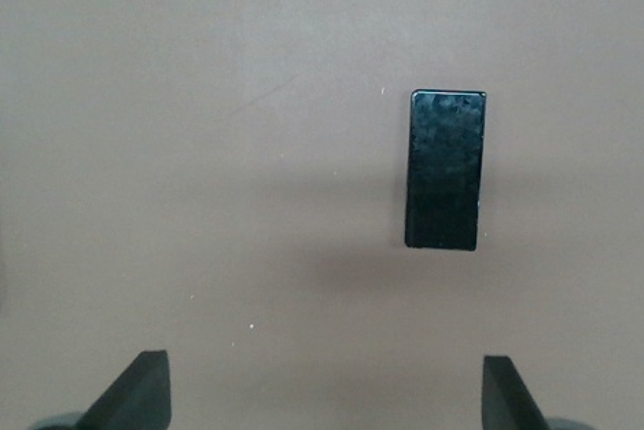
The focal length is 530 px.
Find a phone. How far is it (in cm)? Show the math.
Location: (446, 131)
Opposite edges: (440, 247), (448, 91)
Span in pixels = sqrt((448 - 440)^2 + (247 - 91)^2) = 156 px
Actual span ≈ 15.5 cm
Distance = focal length * actual span / span in pixels = 530 * 15.5 / 156 = 52.7 cm
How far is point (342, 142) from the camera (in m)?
0.53
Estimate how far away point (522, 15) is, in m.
0.51
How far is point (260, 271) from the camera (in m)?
0.55
